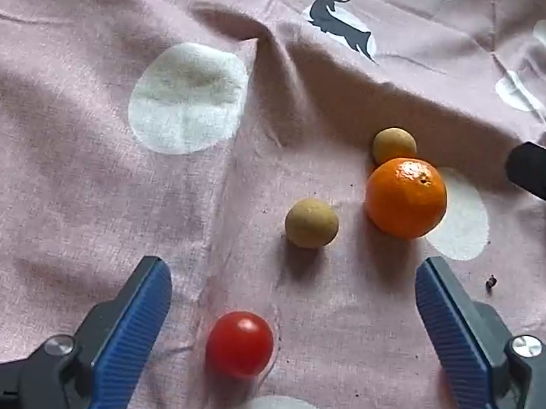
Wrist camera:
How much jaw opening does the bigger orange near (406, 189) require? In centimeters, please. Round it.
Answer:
About 4 cm.
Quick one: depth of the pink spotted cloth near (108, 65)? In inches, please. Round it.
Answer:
The pink spotted cloth near (108, 65) sits about 8 in away.
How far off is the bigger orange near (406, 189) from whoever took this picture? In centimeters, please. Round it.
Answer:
21 cm.
